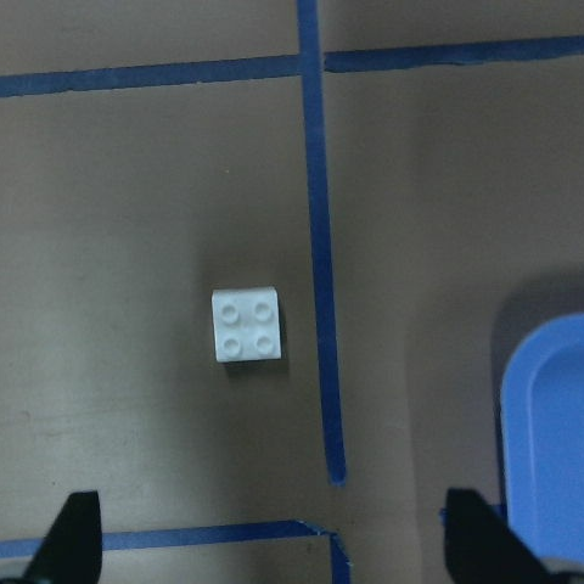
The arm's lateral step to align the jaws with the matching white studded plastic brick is 0.6 cm to the left.
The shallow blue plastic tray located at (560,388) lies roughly 21.0 cm from the fingertips.
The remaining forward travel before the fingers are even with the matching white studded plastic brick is 12.1 cm.
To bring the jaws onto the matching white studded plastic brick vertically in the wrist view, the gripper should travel 3.4 cm up.
